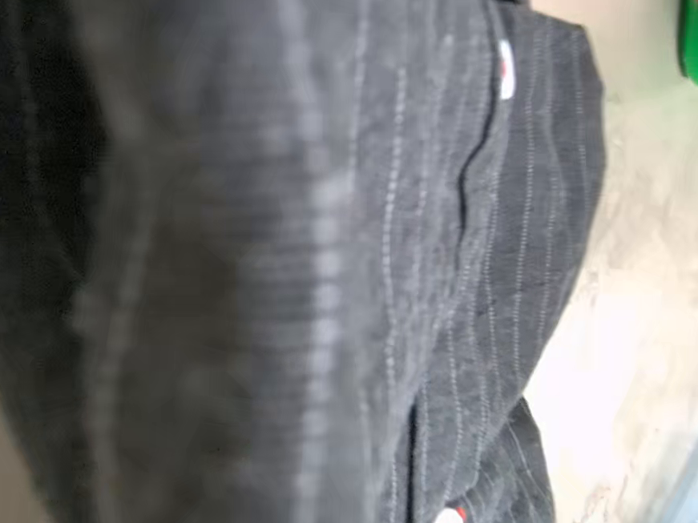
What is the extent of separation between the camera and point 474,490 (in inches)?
6.39

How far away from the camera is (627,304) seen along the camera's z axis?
0.390 m

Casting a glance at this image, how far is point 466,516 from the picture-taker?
15.6 centimetres

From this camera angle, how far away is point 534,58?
0.179m

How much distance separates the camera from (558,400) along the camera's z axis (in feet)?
1.065

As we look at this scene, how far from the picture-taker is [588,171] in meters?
0.208

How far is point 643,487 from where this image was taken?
0.489m

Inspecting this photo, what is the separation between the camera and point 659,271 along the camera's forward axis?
432 mm

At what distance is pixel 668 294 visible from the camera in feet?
1.502
